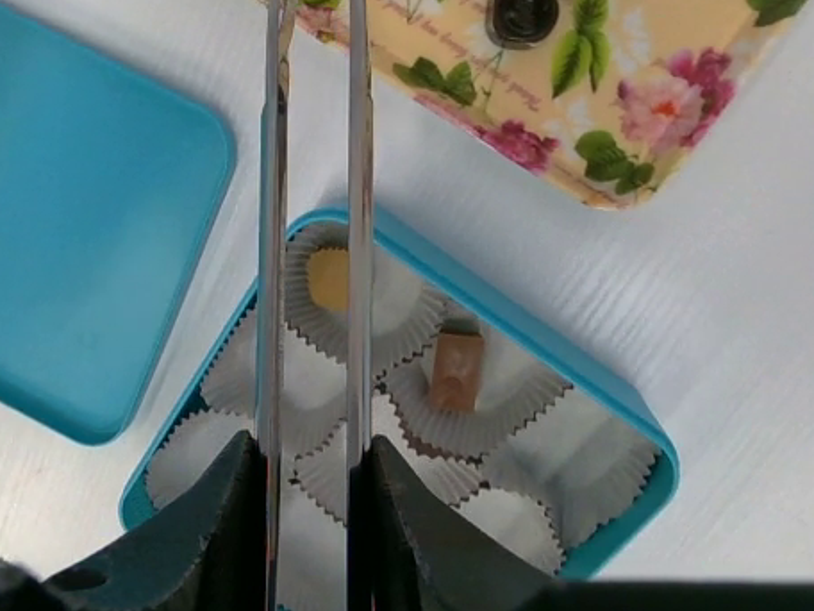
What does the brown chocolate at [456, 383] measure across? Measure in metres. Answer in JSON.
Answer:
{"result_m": 0.022}
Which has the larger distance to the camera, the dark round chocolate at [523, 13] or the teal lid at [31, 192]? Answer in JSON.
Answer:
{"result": "teal lid"}
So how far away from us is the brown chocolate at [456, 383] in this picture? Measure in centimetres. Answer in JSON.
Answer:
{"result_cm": 31.3}
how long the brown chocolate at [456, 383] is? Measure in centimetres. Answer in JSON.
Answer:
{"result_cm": 3.6}
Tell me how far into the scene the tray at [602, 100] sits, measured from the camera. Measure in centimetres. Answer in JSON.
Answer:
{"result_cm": 28.2}
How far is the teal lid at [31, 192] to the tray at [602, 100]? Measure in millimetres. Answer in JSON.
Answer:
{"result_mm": 266}
